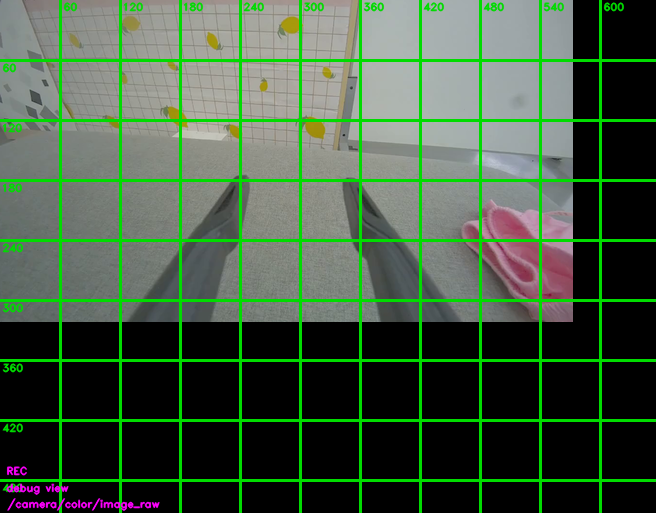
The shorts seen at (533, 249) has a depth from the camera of 214 millimeters.
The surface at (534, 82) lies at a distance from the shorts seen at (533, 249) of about 1084 millimeters.
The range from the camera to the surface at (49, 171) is 364 millimeters.
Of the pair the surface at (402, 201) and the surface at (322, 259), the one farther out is the surface at (402, 201).
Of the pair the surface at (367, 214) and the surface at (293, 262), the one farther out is the surface at (293, 262).
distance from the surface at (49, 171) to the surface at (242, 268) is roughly 369 millimeters
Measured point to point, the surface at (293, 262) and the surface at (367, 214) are 172 millimeters apart.
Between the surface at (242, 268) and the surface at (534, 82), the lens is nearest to the surface at (242, 268).
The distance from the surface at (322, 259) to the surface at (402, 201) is 151 millimeters.
